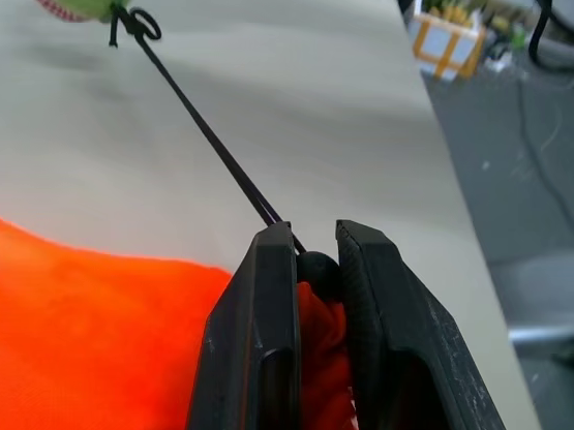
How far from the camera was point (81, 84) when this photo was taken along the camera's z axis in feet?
0.655

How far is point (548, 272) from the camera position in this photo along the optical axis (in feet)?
1.235

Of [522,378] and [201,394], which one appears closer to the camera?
[201,394]

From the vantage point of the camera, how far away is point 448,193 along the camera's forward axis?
214mm

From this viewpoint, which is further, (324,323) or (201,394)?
(324,323)

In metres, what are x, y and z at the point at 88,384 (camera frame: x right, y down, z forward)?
(-0.058, 0.050, 0.118)

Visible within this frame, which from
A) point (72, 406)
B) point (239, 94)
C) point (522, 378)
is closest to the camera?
point (72, 406)

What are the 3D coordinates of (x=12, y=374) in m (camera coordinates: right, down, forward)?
(-0.079, 0.046, 0.116)

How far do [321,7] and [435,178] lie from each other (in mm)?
188

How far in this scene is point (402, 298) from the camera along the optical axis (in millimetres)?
69

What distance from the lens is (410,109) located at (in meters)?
0.258

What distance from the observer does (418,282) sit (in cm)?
7.3

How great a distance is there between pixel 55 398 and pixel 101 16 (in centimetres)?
16.7

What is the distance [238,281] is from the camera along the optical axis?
77 millimetres

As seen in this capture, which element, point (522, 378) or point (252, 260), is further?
point (522, 378)

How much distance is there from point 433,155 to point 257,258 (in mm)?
184

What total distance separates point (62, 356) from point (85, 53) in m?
0.165

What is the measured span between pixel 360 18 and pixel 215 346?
32.9 centimetres

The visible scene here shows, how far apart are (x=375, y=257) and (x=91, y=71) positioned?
19.3 centimetres

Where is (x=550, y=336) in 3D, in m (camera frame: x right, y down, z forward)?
(0.227, 0.105, 0.356)

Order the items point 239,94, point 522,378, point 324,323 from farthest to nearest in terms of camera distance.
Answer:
1. point 239,94
2. point 522,378
3. point 324,323

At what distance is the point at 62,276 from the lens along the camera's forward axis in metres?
0.135

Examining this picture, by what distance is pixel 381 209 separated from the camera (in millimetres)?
194
